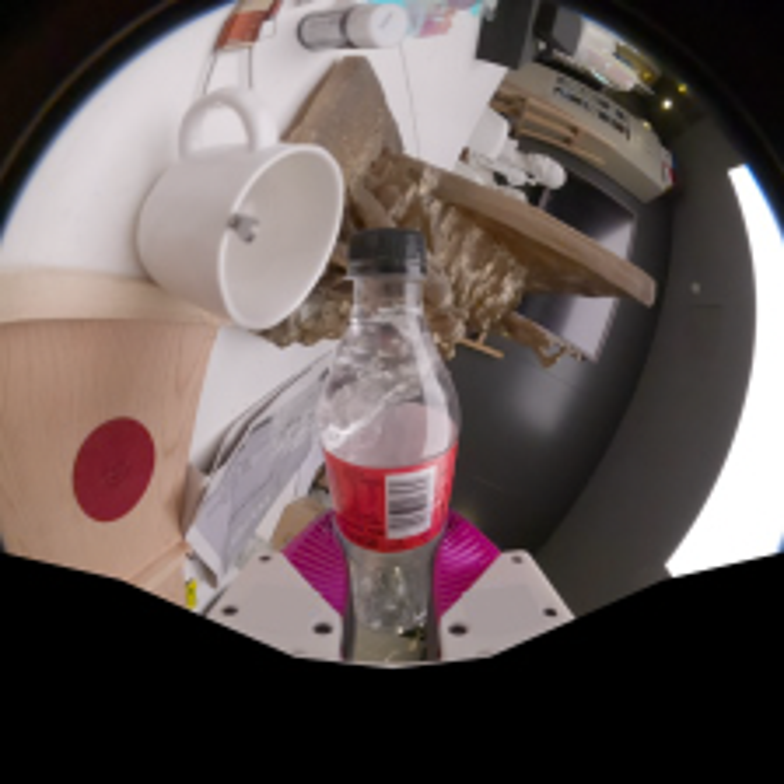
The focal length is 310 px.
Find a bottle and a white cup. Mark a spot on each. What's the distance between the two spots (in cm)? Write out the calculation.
Bottle: pixel (386, 414), depth ≈ 8.6 cm
White cup: pixel (222, 204), depth ≈ 7.5 cm
Offset in the image plane ≈ 8.8 cm
Depth offset = 8.6 - 7.5 = 1.1 cm
Distance = √(offset in the image plane² + depth offset²) = √(8.8² + 1.1²) = 8.9 cm
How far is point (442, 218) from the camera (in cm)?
28.1
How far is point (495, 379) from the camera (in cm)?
221.1
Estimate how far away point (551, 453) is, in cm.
226.4
